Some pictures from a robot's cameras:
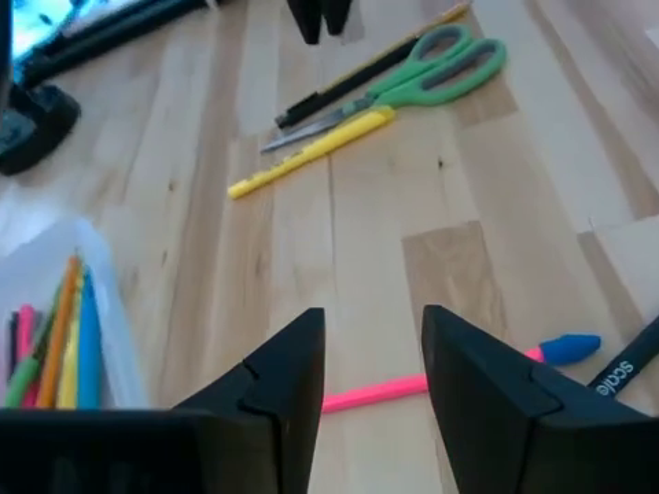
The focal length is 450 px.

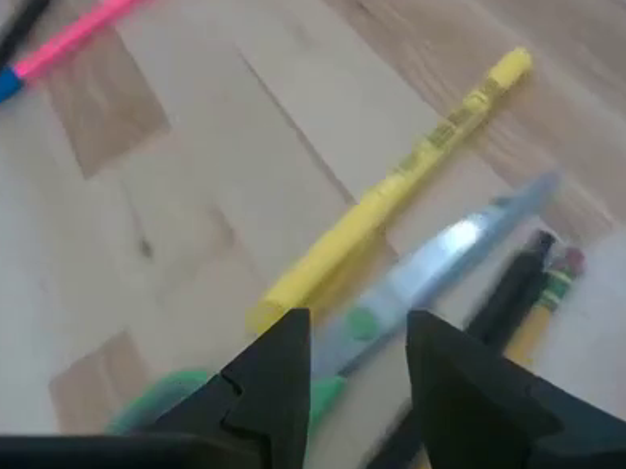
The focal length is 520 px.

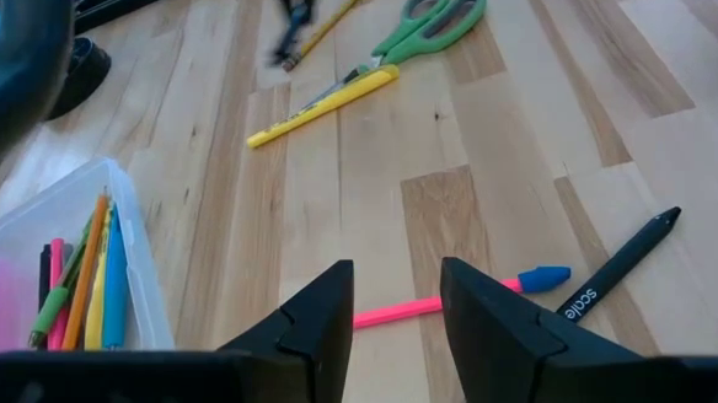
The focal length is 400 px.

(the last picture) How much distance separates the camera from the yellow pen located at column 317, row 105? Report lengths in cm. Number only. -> 33.0
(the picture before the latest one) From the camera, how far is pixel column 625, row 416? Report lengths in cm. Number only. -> 14.0
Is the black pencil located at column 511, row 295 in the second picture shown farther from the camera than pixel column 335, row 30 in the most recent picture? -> No
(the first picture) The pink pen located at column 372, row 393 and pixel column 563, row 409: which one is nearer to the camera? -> pixel column 563, row 409
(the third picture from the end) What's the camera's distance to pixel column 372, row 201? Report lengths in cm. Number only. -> 29.2
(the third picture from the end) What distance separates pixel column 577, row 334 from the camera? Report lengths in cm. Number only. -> 20.1
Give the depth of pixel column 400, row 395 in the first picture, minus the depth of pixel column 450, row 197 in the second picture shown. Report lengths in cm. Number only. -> 3.6
